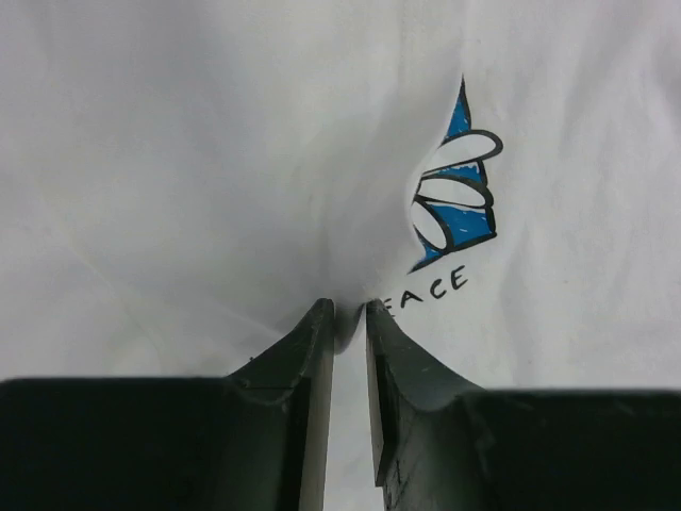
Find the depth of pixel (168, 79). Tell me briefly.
The range from the camera to pixel (168, 79) is 0.142 meters.
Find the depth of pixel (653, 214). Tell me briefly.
The range from the camera to pixel (653, 214) is 0.169 meters.
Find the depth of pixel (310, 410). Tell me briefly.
The range from the camera to pixel (310, 410) is 0.070 meters.
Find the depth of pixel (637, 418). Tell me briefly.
The range from the camera to pixel (637, 418) is 0.032 meters.
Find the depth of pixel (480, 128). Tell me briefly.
The range from the camera to pixel (480, 128) is 0.154 meters.
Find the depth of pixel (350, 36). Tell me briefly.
The range from the camera to pixel (350, 36) is 0.142 meters.
